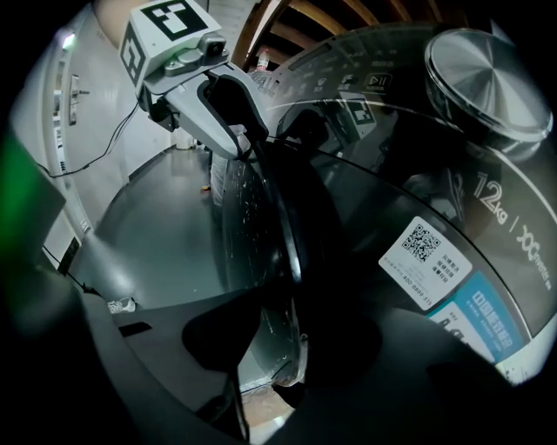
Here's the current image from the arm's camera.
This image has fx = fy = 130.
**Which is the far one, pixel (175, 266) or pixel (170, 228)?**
pixel (170, 228)

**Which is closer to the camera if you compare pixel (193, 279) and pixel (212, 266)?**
pixel (193, 279)

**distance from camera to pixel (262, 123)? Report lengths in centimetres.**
approximately 15 centimeters

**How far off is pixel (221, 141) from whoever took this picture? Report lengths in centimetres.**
approximately 12 centimeters

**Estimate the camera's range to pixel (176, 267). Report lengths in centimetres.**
approximately 62 centimeters

